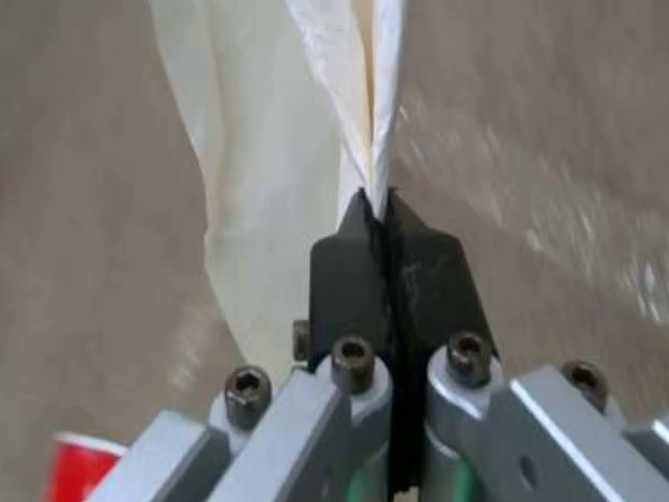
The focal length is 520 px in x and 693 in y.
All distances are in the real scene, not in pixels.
Estimate the distance that separates point (x=579, y=57) and point (x=189, y=207). Reply in plain English. I get 354 mm.
Give me the depth of point (x=6, y=351). Reply in plain English. Roughly 633 mm from the viewpoint.
Of point (x=189, y=207) and point (x=579, y=57), which lies nearer to the camera? Reply in plain English. Point (x=579, y=57) is nearer the lens.
